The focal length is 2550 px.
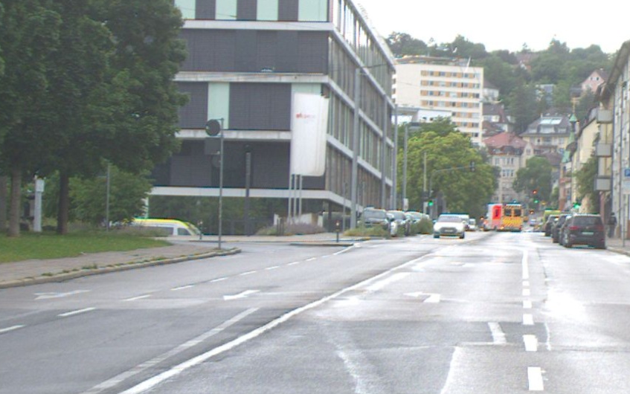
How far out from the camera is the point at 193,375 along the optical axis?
2214 cm

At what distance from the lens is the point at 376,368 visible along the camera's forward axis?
23455 millimetres

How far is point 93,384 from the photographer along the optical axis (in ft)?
69.5

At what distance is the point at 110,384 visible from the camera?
21177 mm

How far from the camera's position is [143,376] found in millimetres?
22106

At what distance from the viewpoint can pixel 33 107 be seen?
7840cm
